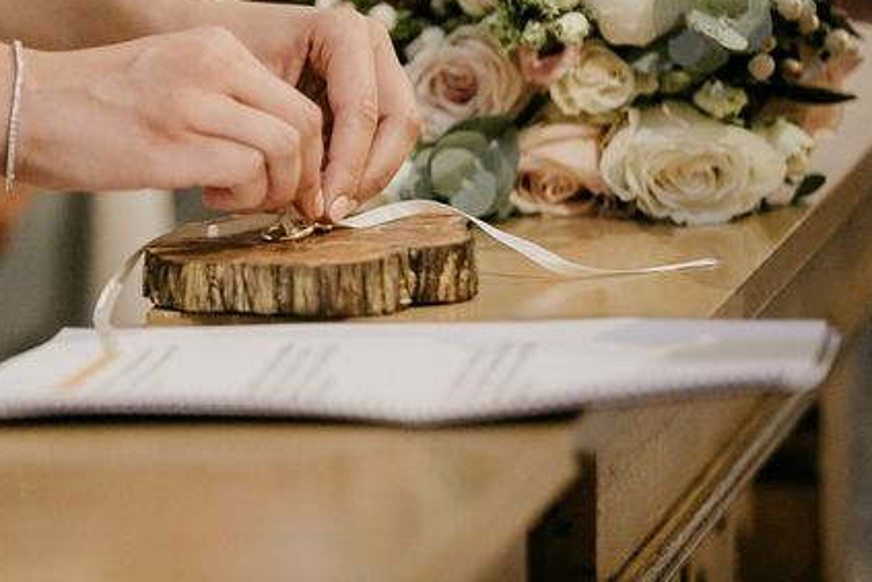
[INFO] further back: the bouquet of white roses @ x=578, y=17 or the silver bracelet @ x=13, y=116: the bouquet of white roses
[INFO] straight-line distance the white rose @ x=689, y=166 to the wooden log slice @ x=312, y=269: 27.8 cm
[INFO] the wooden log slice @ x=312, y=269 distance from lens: 111.3 cm
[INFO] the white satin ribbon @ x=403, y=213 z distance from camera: 122.6 cm
